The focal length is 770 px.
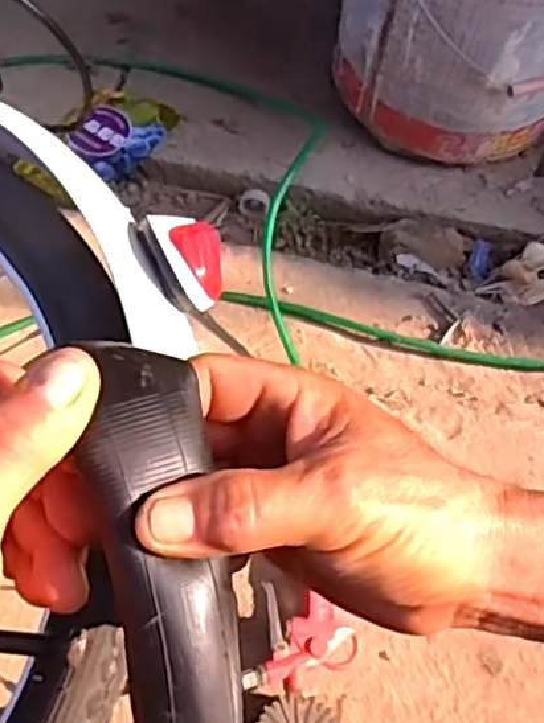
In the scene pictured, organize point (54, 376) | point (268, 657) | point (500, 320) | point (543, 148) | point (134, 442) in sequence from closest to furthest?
point (54, 376)
point (134, 442)
point (268, 657)
point (500, 320)
point (543, 148)

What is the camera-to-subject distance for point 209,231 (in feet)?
1.374

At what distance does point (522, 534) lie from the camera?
0.258m

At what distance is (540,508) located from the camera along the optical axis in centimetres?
26.2

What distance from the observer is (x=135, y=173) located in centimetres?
89.0

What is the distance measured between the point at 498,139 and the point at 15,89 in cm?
56.2

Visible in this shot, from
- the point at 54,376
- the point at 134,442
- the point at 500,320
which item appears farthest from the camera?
the point at 500,320

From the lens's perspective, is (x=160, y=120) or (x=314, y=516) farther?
(x=160, y=120)

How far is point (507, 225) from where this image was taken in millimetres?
832

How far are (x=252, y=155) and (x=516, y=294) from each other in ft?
1.089

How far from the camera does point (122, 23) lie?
0.966m

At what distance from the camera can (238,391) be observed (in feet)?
0.905

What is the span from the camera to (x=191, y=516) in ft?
0.769

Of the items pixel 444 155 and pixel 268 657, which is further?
pixel 444 155

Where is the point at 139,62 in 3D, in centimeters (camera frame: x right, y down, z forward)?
(-16.3, -36.9, 93.7)

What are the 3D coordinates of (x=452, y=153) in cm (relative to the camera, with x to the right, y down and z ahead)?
(20.1, -23.2, 84.6)

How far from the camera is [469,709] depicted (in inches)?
23.65

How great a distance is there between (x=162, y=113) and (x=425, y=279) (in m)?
0.361

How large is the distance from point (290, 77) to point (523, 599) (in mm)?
774

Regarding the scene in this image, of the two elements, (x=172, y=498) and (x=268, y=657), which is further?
(x=268, y=657)

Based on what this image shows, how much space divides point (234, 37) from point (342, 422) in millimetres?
802

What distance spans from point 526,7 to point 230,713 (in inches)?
25.44

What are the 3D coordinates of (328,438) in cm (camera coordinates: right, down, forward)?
(1.9, 2.6, 26.1)
